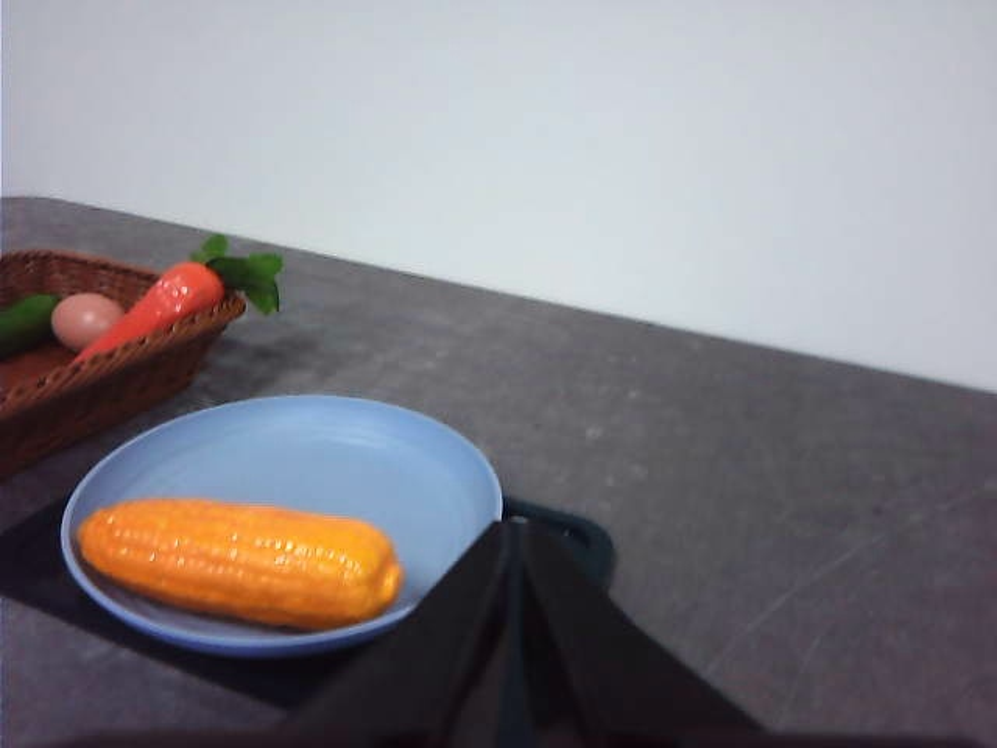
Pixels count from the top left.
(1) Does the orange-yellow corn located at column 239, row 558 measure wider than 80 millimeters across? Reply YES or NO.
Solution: NO
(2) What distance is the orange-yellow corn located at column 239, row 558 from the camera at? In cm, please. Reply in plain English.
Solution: In this image, the depth of the orange-yellow corn located at column 239, row 558 is roughly 27.6 centimeters.
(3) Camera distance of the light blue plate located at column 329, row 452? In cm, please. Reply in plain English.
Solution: The light blue plate located at column 329, row 452 appears at a camera distance of 41.9 centimeters.
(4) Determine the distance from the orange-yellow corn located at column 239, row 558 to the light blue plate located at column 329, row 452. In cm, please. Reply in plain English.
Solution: In the real scene, the orange-yellow corn located at column 239, row 558 and the light blue plate located at column 329, row 452 are separated by 14.6 centimeters, point to point.
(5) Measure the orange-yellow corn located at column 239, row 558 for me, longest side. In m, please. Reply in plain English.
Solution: At full length, the orange-yellow corn located at column 239, row 558 measures close to 0.135 meters.
